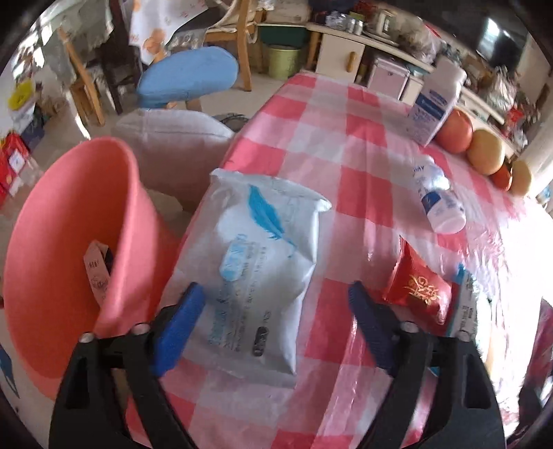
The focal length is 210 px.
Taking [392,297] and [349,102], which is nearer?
[392,297]

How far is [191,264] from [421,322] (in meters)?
0.17

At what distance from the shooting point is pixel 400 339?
6.2cm

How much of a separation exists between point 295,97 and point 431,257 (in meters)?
0.26

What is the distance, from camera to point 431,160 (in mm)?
181

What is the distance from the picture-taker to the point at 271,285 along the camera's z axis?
11.3 cm

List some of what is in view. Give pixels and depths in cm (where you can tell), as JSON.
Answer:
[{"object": "small white bottle", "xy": [439, 200], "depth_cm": 15.1}, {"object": "small red packet", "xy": [421, 290], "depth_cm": 11.5}, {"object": "pink bin", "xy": [69, 248]}, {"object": "paper scrap", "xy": [96, 273]}, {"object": "grey cushion", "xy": [169, 138], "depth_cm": 20.4}, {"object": "table", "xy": [345, 155], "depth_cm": 20.2}]

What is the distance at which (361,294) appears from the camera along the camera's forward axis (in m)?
0.09

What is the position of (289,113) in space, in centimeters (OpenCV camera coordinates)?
(1.4, -13.9, 23.2)

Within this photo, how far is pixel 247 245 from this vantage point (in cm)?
12.0

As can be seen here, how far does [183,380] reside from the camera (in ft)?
0.33

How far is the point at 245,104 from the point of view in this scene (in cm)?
100.6

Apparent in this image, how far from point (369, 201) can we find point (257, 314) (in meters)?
0.13

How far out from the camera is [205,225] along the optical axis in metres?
0.13

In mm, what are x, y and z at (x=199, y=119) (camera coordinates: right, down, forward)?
(-85, -119, 201)

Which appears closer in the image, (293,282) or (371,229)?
(293,282)

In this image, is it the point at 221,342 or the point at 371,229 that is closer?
the point at 221,342

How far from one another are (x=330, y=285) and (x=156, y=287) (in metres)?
0.12
